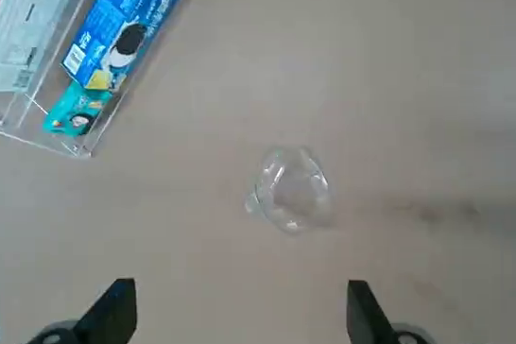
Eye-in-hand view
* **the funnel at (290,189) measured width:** 10.7cm.
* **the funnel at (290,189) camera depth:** 50.5cm.
